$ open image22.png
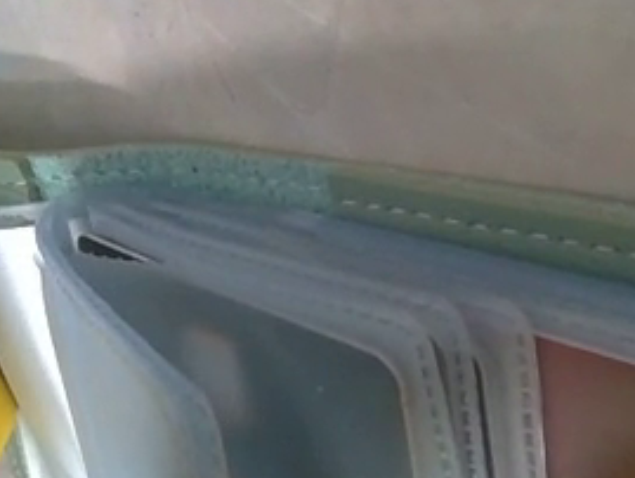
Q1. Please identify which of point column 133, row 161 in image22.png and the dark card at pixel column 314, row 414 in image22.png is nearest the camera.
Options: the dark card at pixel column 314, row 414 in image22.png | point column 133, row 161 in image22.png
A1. the dark card at pixel column 314, row 414 in image22.png

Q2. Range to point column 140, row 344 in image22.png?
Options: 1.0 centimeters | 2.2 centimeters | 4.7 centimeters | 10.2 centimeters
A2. 10.2 centimeters

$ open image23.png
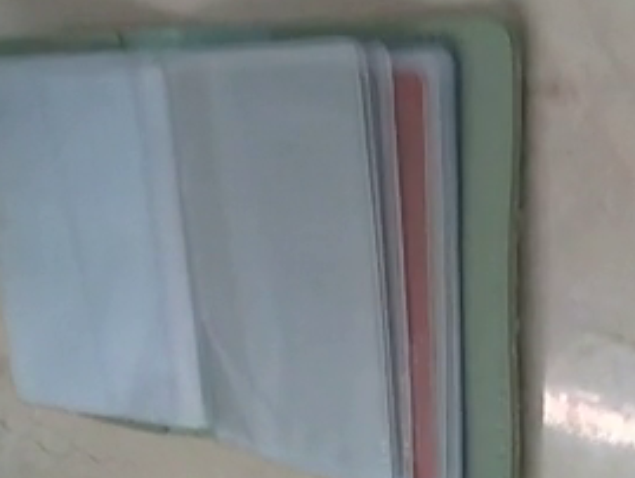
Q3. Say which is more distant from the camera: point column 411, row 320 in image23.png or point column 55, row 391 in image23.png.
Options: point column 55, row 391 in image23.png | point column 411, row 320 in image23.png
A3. point column 55, row 391 in image23.png

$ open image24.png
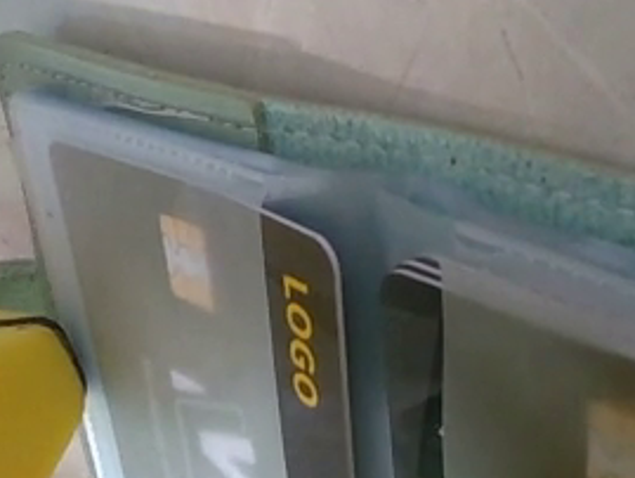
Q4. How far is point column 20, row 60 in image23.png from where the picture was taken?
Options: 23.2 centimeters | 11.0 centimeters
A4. 23.2 centimeters

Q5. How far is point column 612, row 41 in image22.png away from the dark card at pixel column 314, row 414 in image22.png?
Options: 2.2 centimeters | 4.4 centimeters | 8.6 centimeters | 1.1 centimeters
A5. 4.4 centimeters

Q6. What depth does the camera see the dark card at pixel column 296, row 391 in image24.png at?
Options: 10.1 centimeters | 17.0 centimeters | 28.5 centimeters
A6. 10.1 centimeters

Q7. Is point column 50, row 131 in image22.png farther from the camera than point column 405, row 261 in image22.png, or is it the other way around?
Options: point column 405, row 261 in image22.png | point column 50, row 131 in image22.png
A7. point column 50, row 131 in image22.png

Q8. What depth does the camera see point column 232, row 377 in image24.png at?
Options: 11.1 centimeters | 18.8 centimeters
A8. 11.1 centimeters

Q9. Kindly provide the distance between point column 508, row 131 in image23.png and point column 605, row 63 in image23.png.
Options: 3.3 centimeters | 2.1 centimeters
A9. 2.1 centimeters

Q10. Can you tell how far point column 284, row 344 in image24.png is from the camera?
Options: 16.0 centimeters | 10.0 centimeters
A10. 10.0 centimeters

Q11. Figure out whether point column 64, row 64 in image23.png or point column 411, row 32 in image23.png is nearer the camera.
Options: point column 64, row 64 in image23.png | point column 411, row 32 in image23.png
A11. point column 411, row 32 in image23.png

